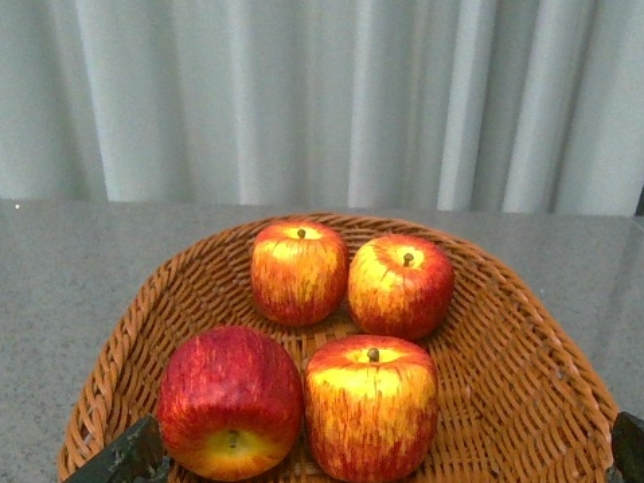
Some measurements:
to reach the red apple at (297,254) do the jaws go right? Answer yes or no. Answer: no
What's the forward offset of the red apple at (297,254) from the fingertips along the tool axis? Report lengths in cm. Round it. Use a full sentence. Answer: Looking down the gripper's axis, the fingertips are behind the red apple at (297,254) by 25 centimeters.
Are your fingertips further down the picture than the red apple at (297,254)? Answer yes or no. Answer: Yes.
